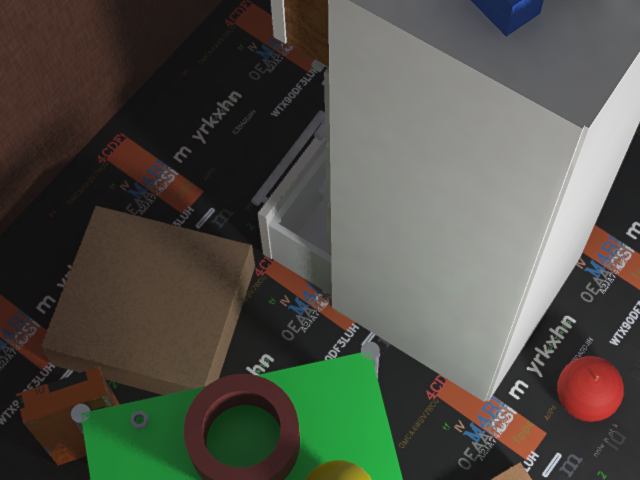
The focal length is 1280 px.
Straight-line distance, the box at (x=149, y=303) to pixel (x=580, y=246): 0.51 m.
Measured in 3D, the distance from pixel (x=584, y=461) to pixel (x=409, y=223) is 0.44 m.
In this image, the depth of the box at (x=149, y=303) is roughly 1.51 m.
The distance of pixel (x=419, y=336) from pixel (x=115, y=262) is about 0.38 m.
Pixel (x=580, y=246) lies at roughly 1.50 m from the camera.
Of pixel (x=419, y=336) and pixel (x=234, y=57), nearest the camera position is pixel (x=419, y=336).
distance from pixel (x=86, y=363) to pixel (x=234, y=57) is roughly 0.48 m
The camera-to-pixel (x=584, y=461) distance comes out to 1.50 m.
